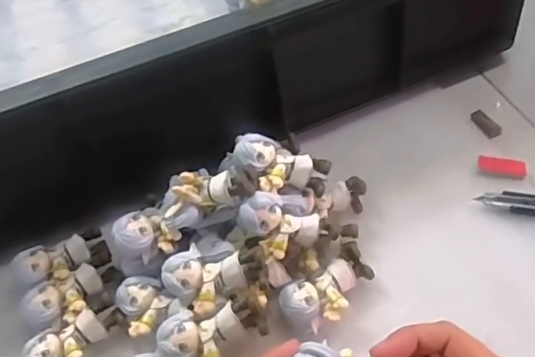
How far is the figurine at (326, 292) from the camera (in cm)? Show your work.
Edge pixels: (285, 320), (370, 268)
Actual size ~ 6.4 cm
Apparent size = sqrt((370 - 285)**2 + (320 - 268)**2) = 100 px
Focal length ~ 540 px
Depth = focal length * actual size / apparent size = 540 * 6.4 / 100 = 34.6 cm
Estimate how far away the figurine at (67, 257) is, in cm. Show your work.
Edge pixels: (13, 273), (108, 244)
Actual size ~ 6.8 cm
Apparent size = sqrt((108 - 13)**2 + (273 - 244)**2) = 99 px
Depth = focal length * actual size / apparent size = 540 * 6.8 / 99 = 37.1 cm
